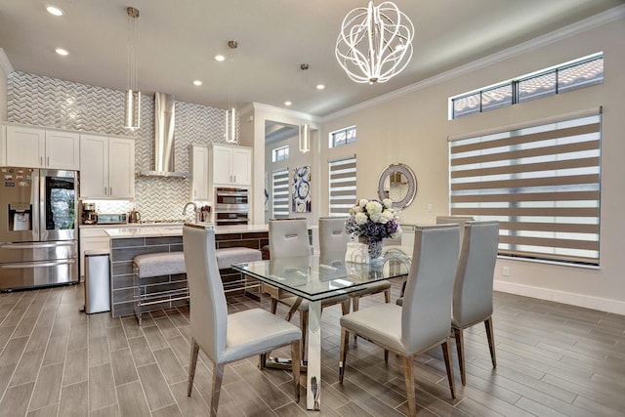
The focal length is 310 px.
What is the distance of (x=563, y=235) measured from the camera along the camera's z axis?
12.3 ft

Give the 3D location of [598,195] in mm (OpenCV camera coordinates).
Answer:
(3208, -143, 3471)

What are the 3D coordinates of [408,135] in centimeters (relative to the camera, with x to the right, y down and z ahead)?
(169, -129, 543)

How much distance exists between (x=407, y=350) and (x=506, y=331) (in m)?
1.85

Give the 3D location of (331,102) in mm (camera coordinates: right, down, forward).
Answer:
(381, -2131, 6188)

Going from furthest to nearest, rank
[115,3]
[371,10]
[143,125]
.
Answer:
1. [143,125]
2. [115,3]
3. [371,10]

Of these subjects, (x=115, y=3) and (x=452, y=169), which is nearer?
(x=115, y=3)

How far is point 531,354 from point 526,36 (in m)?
3.64

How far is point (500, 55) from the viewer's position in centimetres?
420

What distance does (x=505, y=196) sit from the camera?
4227 millimetres

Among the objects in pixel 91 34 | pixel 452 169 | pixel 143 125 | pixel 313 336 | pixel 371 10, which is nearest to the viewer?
pixel 313 336

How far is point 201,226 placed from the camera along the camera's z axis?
66.2 inches

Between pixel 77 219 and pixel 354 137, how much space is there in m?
5.12

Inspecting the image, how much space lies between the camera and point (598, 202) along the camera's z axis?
3477 mm

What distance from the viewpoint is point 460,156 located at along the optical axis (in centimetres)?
471

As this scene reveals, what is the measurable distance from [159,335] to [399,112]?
16.3ft

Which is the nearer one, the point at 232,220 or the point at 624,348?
the point at 624,348

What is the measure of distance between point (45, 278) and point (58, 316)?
1.54 meters

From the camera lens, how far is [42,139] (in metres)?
4.62

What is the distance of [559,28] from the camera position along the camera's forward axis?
11.9 feet

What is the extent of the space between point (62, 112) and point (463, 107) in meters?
6.45

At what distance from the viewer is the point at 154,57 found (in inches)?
168

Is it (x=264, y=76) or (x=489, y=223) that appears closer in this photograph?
(x=489, y=223)
